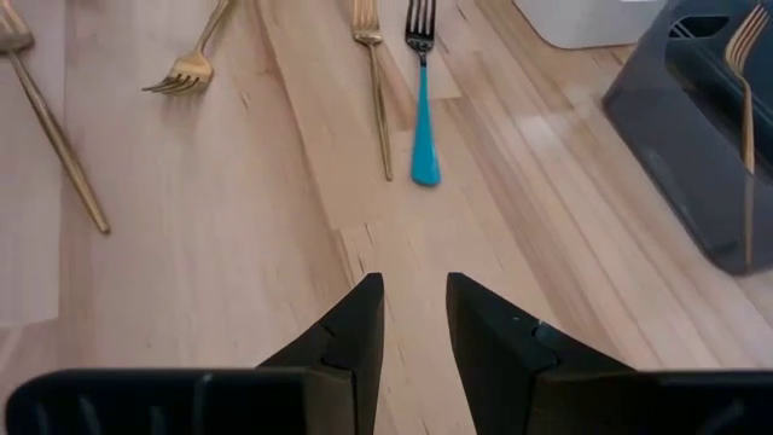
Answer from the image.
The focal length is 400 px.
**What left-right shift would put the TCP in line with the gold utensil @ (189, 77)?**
The lateral move that lines the hand up with the gold utensil @ (189, 77) is 0.147 m to the left.

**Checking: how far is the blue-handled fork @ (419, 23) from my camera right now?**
Looking through the camera, the blue-handled fork @ (419, 23) is about 0.350 m away.

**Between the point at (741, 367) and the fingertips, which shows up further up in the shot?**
The fingertips are further up in the shot.

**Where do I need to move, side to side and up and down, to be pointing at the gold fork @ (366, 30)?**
Aligning the claw with the gold fork @ (366, 30) in the gripper's own frame takes 0.027 m to the left and 0.089 m up.

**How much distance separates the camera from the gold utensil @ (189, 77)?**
The estimated depth of the gold utensil @ (189, 77) from the camera is 0.271 m.

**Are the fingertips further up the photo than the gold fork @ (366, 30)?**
No.

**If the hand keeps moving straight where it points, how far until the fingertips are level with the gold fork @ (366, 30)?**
The approach depth from the fingertips to the gold fork @ (366, 30) is about 0.274 m.

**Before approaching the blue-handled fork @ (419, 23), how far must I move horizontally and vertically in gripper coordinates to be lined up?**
In the gripper frame, pointing the fingers straight at the blue-handled fork @ (419, 23) calls for a shift of 0.020 m to the right and 0.096 m up.

